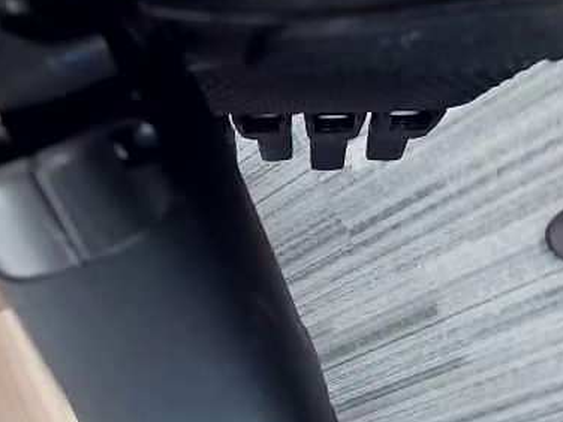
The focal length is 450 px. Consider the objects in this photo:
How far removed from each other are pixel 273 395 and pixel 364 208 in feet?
1.819

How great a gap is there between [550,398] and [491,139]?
311mm

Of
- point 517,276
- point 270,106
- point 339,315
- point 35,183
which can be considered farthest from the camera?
point 339,315

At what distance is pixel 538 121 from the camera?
528mm

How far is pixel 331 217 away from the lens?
612 millimetres

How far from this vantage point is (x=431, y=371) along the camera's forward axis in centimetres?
56.5

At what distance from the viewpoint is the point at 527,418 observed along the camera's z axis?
52.7 cm

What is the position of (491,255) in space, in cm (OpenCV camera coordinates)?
(25.1, 5.3, 54.3)

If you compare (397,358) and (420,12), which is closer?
(420,12)

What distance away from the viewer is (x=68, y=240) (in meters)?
0.044

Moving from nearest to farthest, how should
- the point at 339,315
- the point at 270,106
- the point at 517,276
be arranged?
the point at 270,106, the point at 517,276, the point at 339,315

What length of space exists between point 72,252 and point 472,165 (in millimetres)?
568

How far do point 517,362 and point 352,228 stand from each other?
0.254 meters

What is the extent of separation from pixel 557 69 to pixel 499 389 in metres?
0.374

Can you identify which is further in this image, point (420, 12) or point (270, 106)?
point (270, 106)

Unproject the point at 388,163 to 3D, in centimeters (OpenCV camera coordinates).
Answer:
(13.7, -6.0, 58.6)

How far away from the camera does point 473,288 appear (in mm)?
550

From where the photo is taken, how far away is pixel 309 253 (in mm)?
623

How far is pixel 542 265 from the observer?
1.719 feet

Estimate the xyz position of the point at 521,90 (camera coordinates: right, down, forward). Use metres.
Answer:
(0.273, -0.136, 0.534)

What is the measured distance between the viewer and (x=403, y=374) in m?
0.577

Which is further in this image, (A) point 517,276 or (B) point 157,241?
(A) point 517,276

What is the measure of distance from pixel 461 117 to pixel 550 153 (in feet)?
0.341
